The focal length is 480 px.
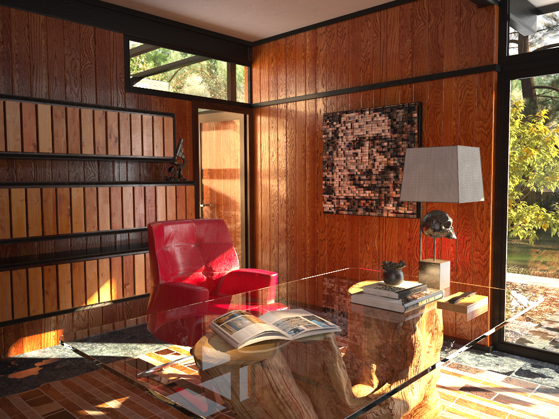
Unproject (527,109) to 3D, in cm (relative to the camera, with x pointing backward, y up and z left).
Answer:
(-320, 66, -164)

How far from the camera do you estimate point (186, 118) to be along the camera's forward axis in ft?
14.2

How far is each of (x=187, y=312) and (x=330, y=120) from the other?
2.52 metres

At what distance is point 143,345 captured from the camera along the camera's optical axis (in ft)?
5.52

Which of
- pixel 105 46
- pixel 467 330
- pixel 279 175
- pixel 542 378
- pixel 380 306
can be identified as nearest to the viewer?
pixel 467 330

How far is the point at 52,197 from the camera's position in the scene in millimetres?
3193

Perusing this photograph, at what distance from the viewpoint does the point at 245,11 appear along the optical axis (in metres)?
3.94

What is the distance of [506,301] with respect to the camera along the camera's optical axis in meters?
2.26

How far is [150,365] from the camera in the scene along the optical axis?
4.92ft

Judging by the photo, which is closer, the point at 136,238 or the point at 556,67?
the point at 556,67

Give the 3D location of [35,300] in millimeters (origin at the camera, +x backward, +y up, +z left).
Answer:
(-3142, -594, 1582)

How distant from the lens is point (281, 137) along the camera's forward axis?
4629mm

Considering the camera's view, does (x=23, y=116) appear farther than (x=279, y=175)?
No

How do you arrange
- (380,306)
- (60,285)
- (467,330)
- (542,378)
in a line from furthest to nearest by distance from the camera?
(60,285) → (542,378) → (380,306) → (467,330)

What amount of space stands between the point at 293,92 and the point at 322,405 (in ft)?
11.9

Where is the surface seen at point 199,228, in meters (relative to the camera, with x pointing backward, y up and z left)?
(-3.13, -0.12, 0.52)

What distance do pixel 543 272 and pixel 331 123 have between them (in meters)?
1.98

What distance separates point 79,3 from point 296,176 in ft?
7.39

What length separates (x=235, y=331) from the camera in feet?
5.73

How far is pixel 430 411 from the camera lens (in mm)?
2396

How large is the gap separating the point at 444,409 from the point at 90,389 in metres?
1.97

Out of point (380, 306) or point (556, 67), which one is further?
point (556, 67)

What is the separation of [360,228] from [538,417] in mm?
1953
